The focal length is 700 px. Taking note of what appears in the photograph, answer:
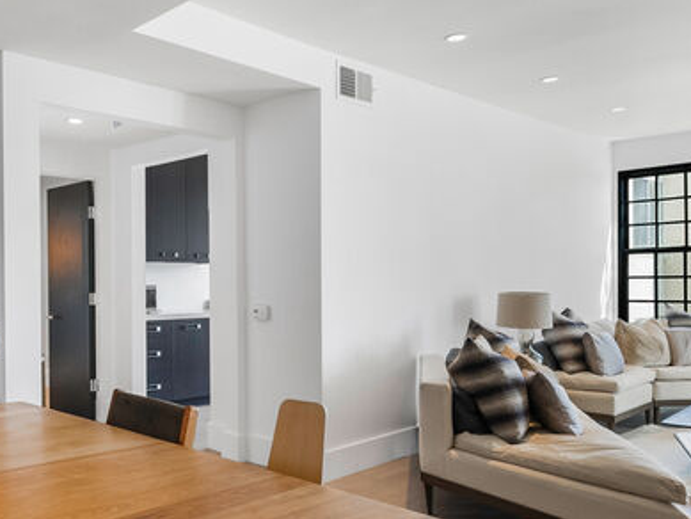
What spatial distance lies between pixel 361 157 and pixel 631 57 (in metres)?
1.87

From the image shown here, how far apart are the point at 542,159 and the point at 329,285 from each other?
11.0 ft

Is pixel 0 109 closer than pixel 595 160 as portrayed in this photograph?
Yes

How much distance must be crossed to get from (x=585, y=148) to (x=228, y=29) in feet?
16.1

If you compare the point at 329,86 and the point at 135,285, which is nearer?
the point at 329,86

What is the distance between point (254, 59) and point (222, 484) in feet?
9.64

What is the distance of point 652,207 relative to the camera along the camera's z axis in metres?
8.16

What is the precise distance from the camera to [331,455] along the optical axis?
4.31 m

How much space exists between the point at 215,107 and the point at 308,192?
895 mm

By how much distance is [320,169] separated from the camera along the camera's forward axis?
4373 millimetres

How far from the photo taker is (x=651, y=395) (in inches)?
243

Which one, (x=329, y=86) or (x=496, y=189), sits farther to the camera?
(x=496, y=189)

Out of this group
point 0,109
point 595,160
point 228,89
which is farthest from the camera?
point 595,160

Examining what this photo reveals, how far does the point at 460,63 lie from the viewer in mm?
4952

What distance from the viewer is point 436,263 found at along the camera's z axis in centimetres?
545

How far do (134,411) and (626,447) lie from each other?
7.11 ft

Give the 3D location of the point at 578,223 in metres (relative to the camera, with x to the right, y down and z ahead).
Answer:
(2.10, -0.33, 7.56)

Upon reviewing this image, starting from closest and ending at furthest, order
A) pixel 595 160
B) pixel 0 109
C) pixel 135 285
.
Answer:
pixel 0 109, pixel 135 285, pixel 595 160

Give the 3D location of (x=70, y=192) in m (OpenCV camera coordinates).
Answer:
(-2.49, -0.59, 5.89)

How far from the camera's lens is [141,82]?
414 centimetres

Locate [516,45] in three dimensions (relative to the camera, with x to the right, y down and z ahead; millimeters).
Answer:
(932, -1284, 4671)

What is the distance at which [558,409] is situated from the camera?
368 centimetres

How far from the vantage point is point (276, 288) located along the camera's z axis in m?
4.56
